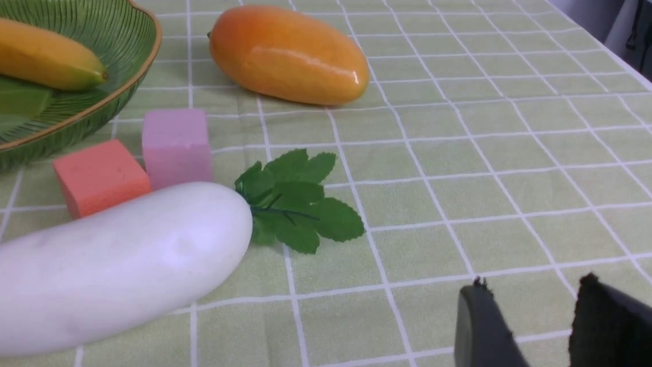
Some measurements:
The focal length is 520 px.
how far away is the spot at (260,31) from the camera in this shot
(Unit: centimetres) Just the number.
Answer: 35.6
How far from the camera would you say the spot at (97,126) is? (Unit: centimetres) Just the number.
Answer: 31.4
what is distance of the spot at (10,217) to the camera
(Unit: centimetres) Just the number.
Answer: 28.1
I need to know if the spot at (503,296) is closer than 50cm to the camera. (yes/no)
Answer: yes
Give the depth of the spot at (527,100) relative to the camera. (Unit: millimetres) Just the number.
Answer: 410
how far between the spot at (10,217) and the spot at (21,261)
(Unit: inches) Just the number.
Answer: 4.1
